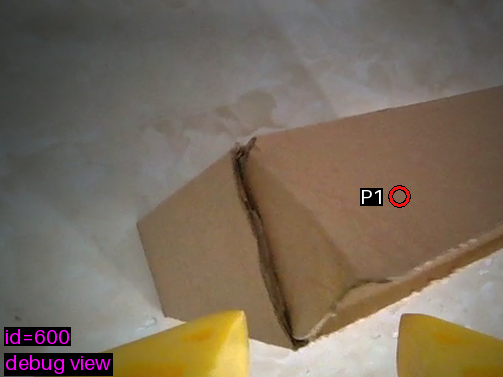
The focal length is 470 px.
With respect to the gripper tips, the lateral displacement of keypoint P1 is 0.020 m to the right.
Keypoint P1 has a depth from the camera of 0.126 m.
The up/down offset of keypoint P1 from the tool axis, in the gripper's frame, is 0.009 m up.
